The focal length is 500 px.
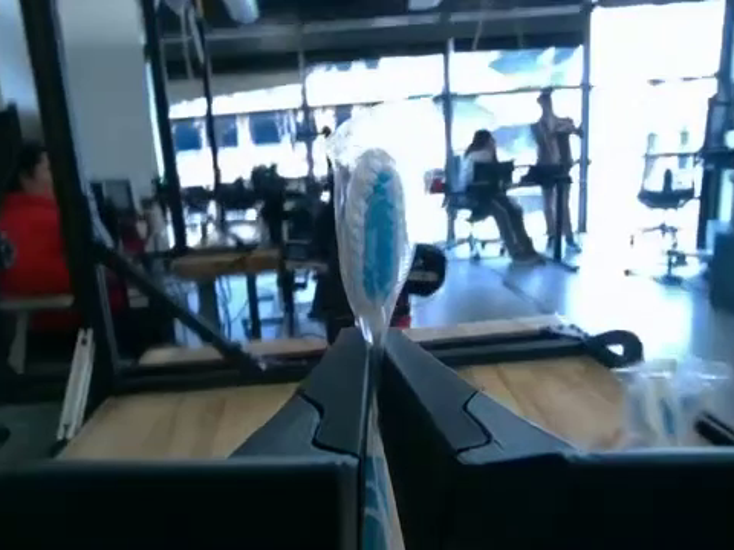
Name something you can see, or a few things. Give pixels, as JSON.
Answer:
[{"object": "wrapped blue-white toothbrush", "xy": [369, 229]}]

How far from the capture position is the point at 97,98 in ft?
10.673

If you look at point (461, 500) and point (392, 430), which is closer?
point (461, 500)

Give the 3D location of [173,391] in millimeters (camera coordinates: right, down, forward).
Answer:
(-287, 173, 717)

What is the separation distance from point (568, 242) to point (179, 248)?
359.7 cm

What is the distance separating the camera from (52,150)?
24.49 inches

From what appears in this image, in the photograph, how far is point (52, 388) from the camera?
28.13 inches

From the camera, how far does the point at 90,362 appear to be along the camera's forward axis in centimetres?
66.5

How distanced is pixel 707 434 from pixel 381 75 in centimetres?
407.7

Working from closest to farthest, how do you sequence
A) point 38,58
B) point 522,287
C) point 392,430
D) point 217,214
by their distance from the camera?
1. point 392,430
2. point 38,58
3. point 217,214
4. point 522,287

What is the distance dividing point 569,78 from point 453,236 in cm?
160.4

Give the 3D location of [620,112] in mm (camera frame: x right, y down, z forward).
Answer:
(2068, -1337, 4184)

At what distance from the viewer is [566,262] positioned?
4.403 metres

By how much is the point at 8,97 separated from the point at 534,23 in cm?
398.6

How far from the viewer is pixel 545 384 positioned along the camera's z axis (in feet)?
2.244

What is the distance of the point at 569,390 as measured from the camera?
0.662 meters

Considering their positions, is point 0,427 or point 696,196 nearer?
point 0,427

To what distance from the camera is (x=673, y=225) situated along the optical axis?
3.986 m
